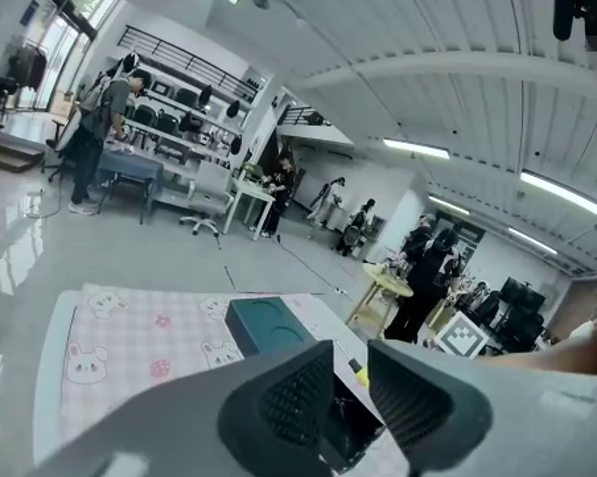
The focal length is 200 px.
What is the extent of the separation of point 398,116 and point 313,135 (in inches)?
115.36

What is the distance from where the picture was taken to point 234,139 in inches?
106.79

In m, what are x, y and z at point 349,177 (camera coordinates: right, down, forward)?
(1.222, -1.532, 4.767)

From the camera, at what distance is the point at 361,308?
6.347 ft

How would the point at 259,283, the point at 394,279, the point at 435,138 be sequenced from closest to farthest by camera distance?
1. the point at 394,279
2. the point at 259,283
3. the point at 435,138

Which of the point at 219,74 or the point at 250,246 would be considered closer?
the point at 250,246

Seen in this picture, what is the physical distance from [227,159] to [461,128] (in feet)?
10.667

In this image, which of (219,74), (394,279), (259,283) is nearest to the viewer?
(394,279)

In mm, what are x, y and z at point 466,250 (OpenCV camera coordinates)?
(3963, 274, 3695)

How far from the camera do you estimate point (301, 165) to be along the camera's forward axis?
5710 mm

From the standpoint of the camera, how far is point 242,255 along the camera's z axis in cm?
258.8

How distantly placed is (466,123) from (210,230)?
368.6 cm

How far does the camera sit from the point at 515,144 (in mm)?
1352

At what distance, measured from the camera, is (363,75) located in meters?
1.906

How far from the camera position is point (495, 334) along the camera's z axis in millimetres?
2909

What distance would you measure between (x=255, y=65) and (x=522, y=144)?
3.886 metres

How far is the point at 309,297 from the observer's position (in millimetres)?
768

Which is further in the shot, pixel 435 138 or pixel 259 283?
pixel 435 138

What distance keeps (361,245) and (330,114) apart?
2.971 metres

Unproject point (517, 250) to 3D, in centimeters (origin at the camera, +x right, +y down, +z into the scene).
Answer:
(504.3, 25.8, 295.6)

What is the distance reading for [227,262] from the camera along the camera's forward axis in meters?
2.299

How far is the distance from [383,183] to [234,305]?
455.6cm

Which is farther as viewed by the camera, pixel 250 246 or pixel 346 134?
pixel 346 134
